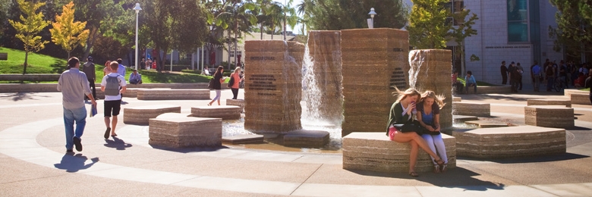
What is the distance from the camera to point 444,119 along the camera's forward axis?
14.4 meters

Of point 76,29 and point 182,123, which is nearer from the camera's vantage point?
point 182,123

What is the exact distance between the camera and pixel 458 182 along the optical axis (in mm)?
7270

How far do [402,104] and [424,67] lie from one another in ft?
21.4

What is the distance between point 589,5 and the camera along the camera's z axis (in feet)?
86.5

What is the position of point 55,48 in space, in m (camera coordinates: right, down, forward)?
(-23.88, -5.02, 55.16)

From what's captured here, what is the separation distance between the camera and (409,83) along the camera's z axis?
45.8 feet

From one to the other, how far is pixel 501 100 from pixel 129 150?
67.3ft

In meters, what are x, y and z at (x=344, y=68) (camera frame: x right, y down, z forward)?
(1.09, -0.68, 12.59)

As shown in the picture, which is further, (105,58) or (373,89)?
(105,58)

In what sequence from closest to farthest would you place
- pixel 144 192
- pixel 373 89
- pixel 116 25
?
pixel 144 192 → pixel 373 89 → pixel 116 25

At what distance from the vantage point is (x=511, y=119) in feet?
54.5

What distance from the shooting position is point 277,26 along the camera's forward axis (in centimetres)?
6675

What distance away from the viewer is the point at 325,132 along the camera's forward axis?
11.7 meters

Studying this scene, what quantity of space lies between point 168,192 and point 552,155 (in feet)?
21.7

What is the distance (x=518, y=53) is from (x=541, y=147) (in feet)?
114

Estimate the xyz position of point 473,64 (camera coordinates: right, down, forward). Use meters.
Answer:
(13.89, -2.65, 43.50)

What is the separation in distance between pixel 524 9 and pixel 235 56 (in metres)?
29.2

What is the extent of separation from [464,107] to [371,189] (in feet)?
40.6

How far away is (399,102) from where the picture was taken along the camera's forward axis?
27.1 feet

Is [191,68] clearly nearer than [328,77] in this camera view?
No

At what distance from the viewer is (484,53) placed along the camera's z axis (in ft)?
141

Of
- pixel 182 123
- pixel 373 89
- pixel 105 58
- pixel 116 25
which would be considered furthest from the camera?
pixel 105 58
